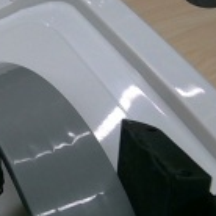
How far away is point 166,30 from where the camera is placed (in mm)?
359

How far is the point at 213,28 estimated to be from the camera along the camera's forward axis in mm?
365

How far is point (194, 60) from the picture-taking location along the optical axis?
1.114 feet

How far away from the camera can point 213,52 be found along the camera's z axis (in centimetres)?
34.8

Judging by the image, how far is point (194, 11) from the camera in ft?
1.239
